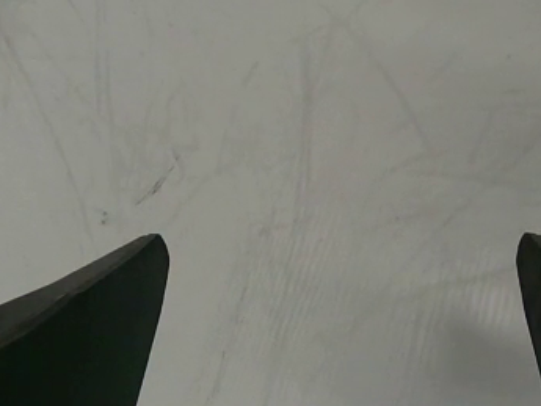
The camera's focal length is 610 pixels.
Is the gap between the camera and pixel <129, 279> smaller than 30 centimetres? Return a boolean.
true
Tell me the distance between pixel <134, 157> and pixel <129, 279>.
34.1 centimetres
Distance of pixel <134, 157> from camera < 20 centimetres? Return a boolean.
false
